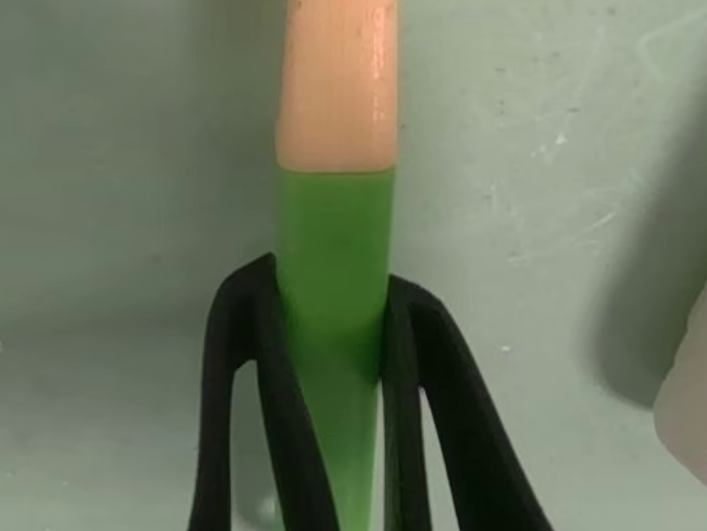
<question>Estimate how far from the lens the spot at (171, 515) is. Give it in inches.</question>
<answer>5.8 inches</answer>
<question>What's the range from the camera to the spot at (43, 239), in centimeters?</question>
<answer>12.6 centimeters</answer>
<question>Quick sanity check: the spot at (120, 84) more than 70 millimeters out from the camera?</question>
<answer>yep</answer>
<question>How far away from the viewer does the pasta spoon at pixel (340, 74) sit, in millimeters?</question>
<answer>123 millimeters</answer>
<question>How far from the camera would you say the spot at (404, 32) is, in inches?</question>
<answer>4.8 inches</answer>
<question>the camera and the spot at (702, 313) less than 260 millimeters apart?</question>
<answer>yep</answer>
